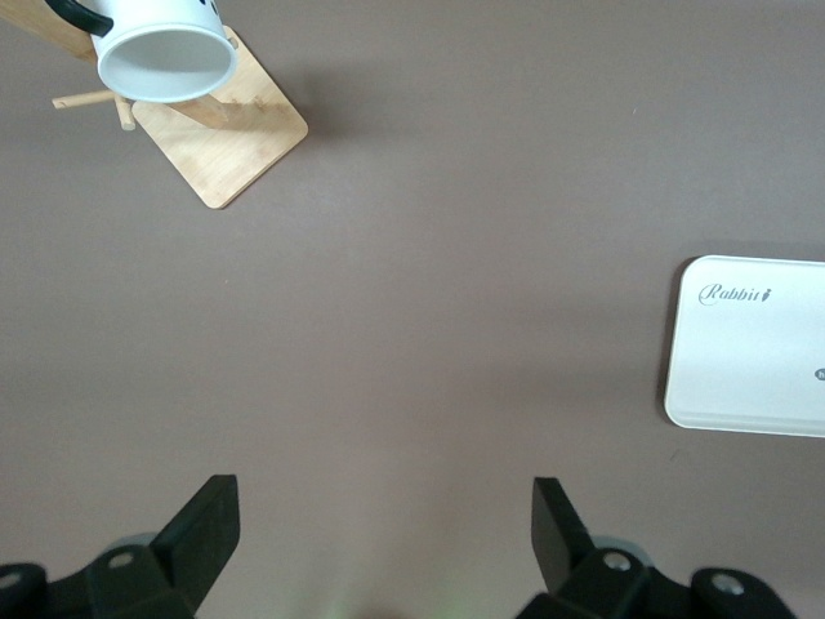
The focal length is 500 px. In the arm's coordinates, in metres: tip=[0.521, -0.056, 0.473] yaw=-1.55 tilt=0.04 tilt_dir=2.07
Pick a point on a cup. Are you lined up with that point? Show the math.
Cup: pixel (164, 50)
Going straight down, the gripper lands at: (423, 323)
Error right in the picture ≈ -0.184 m
Error up in the picture ≈ 0.242 m
Picture right, in the arm's axes = (cos(yaw), sin(yaw)) = (cos(-1.55), sin(-1.55)) = (0.021, -1.000)
Picture up, in the arm's axes = (-sin(yaw), cos(yaw)) = (1.000, 0.021)
Move = error right · picture right + error up · picture up = -0.184 · (0.021, -1.000) + 0.242 · (1.000, 0.021) = (0.238, 0.189) m
Target = tip + move = (0.521, -0.056) + (0.238, 0.189) = (0.759, 0.133) m
Distance to move = √(0.238² + 0.189²) = 0.304 m
Lined up (within 0.02 m)? 0.304 ≥ 0.02, so no
